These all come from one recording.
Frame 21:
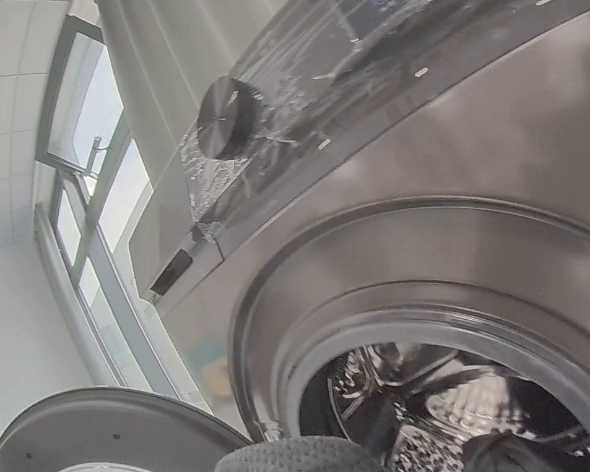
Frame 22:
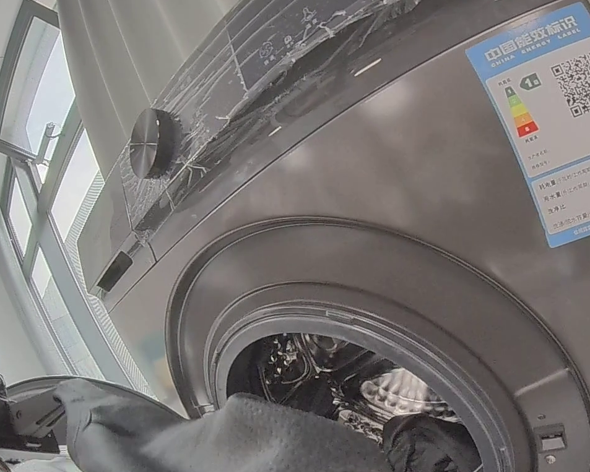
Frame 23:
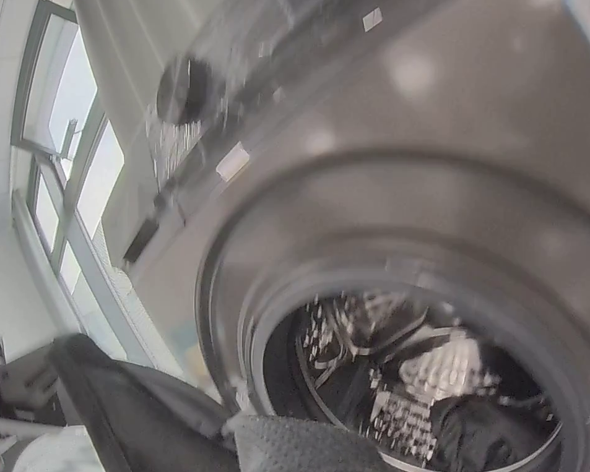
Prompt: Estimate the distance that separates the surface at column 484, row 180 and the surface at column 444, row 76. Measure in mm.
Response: 56

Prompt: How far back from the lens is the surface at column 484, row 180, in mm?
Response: 149

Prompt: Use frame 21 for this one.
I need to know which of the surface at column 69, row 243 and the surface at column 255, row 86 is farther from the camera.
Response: surface at column 69, row 243

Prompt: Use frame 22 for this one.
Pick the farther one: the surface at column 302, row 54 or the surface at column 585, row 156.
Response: surface at column 302, row 54

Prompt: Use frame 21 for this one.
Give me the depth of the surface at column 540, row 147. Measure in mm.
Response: 122

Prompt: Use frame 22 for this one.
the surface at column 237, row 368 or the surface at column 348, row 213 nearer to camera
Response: surface at column 348, row 213

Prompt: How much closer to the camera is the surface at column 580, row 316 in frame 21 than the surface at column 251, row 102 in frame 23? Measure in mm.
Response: 93

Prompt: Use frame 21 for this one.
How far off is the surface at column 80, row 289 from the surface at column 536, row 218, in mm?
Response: 3943

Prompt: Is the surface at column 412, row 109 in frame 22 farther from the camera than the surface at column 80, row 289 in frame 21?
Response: No

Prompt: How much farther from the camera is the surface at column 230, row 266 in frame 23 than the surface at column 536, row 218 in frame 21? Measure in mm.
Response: 166

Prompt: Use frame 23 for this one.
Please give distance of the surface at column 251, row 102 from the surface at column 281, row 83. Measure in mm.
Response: 26

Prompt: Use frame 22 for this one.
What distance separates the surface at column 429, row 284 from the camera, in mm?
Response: 182

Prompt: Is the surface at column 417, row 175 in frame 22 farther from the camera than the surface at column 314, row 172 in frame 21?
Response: No

